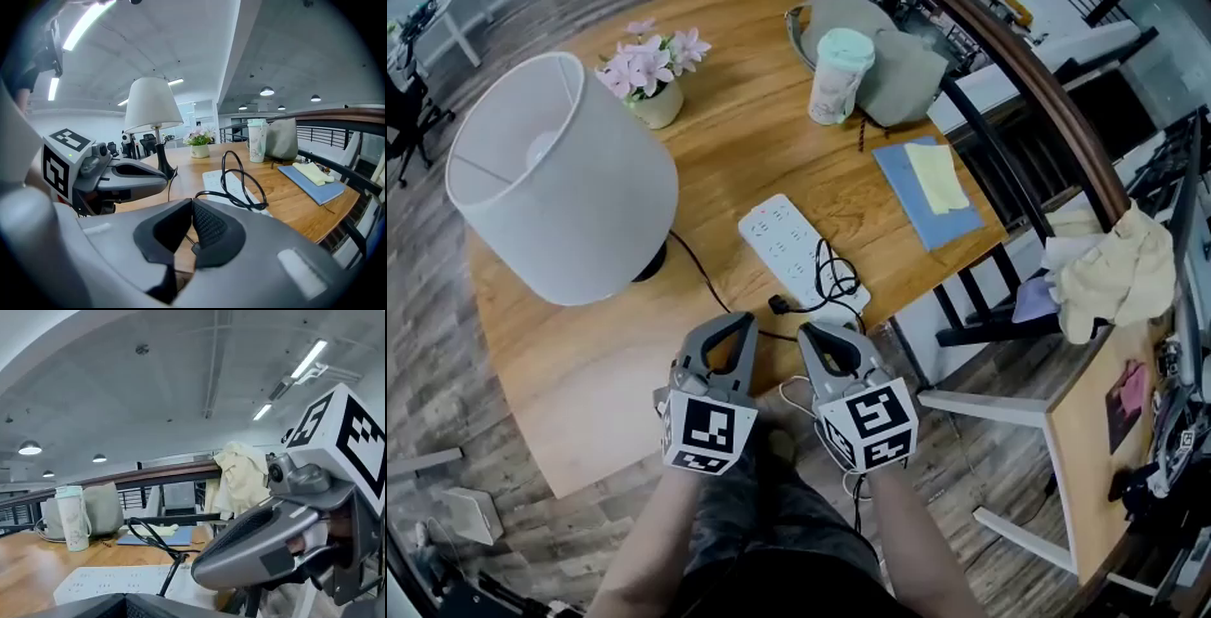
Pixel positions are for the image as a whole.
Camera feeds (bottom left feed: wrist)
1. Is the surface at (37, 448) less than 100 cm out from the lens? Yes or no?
No
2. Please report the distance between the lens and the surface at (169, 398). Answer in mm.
4527 mm
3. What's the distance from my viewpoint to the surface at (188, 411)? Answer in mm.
5496 mm
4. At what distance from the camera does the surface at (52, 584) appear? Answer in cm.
15.6 cm
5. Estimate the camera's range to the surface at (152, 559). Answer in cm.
29.7 cm
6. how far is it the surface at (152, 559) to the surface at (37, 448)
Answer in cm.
379.7 cm
